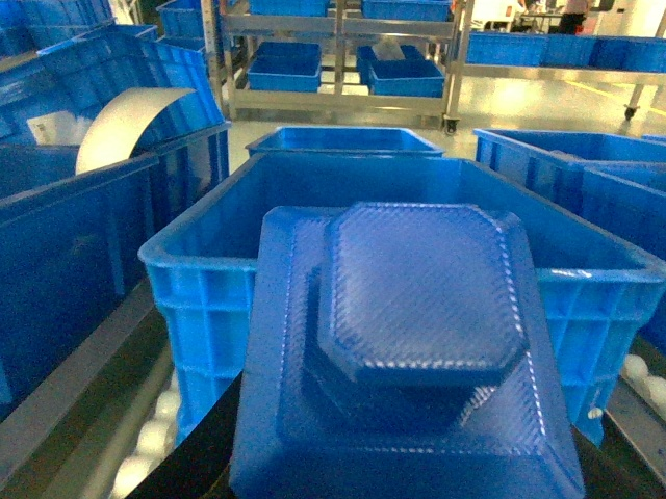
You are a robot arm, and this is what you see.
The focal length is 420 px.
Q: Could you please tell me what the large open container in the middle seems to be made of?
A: Probably plastic
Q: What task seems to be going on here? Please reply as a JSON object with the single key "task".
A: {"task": "handling bins on a roller conveyor"}
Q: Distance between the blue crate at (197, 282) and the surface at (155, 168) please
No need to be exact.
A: 0.47 meters.
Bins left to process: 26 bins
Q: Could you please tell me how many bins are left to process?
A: 26 bins
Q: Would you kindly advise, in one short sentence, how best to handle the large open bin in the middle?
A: Grip it firmly by the rim and keep it level so nothing inside spills.
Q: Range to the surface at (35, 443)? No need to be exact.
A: 0.30 meters.
